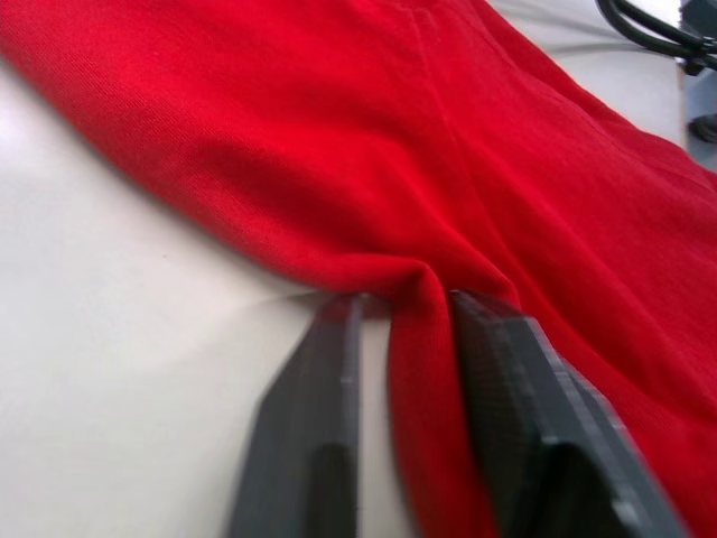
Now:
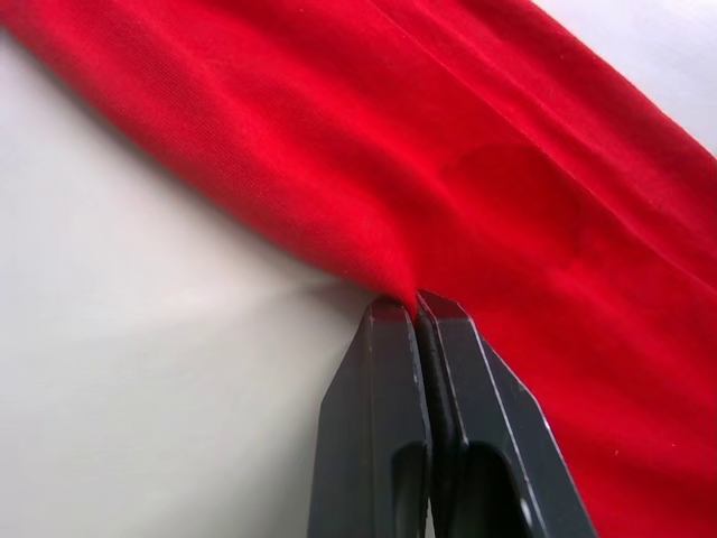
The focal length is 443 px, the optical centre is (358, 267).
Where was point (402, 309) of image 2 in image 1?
on the gripper
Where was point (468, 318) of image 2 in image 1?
on the gripper
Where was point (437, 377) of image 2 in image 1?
on the gripper
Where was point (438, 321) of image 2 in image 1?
on the gripper
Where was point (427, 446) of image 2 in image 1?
on the gripper
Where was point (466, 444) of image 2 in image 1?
on the gripper
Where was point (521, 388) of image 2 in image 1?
on the gripper
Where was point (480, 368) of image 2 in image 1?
on the gripper
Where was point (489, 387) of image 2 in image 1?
on the gripper
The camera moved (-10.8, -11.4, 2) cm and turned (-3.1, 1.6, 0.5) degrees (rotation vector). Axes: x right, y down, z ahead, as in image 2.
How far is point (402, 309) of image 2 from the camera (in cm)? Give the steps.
In image 1: it moves with the camera, so can't triangulate
Depth ≈ 7.7 cm
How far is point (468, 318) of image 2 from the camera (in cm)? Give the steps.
In image 1: it moves with the camera, so can't triangulate
Depth ≈ 7.4 cm
